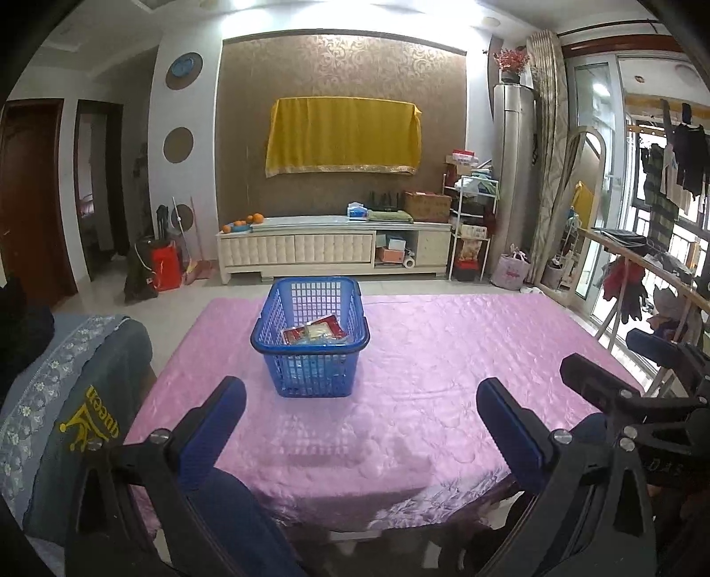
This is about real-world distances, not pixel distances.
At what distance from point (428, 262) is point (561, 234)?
1.39 metres

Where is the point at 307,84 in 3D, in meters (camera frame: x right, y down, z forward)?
(-0.391, -1.631, 1.575)

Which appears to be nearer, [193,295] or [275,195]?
[193,295]

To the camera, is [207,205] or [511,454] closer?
[511,454]

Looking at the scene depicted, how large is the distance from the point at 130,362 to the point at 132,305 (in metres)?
1.39

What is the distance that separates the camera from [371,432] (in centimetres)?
38.2

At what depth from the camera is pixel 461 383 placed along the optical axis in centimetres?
48.2

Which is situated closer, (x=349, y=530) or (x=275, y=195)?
(x=349, y=530)

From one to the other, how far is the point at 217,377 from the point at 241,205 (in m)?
1.89

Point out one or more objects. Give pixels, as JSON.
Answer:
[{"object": "grey cushion", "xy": [84, 417]}]

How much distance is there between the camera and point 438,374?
50.5cm

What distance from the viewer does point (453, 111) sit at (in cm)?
178.6

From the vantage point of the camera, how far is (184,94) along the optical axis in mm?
1388

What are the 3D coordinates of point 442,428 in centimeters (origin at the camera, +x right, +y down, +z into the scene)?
(13.3, 21.0, 38.6)

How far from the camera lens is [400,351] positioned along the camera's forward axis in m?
0.57

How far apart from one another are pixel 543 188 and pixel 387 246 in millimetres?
1413

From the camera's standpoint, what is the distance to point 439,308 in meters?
0.75

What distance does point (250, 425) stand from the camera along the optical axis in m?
0.37
